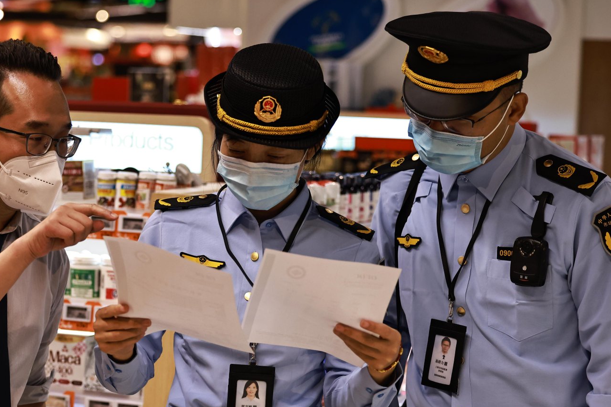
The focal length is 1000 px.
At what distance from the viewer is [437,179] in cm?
256

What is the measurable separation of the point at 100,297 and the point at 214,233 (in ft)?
4.47

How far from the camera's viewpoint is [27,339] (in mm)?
2251

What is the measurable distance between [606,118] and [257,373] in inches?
236

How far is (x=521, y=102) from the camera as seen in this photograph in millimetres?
2378

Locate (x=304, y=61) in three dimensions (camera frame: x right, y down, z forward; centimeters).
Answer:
(0, -32, 226)

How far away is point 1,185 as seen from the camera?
2.17 m

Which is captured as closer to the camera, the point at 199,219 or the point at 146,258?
the point at 146,258

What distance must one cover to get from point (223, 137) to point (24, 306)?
1.94ft

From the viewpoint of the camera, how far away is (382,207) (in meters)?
2.63

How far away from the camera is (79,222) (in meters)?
1.94

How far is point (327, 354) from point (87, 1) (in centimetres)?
2282

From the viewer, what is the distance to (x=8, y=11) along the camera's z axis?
23.8m

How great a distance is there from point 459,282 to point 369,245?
0.24 metres

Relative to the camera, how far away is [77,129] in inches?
155

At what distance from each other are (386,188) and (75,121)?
6.33ft

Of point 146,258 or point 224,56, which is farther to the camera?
point 224,56

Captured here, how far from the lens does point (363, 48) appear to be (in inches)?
327

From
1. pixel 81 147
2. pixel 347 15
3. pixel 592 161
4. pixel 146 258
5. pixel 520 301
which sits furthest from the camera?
pixel 347 15

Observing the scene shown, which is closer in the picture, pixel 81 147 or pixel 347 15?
pixel 81 147

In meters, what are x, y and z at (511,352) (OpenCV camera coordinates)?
(0.47, 0.34, 2.31)

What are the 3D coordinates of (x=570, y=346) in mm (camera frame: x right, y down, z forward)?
(603, 326, 2317)

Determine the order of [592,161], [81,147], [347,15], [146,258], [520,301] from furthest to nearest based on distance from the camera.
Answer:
1. [347,15]
2. [592,161]
3. [81,147]
4. [520,301]
5. [146,258]
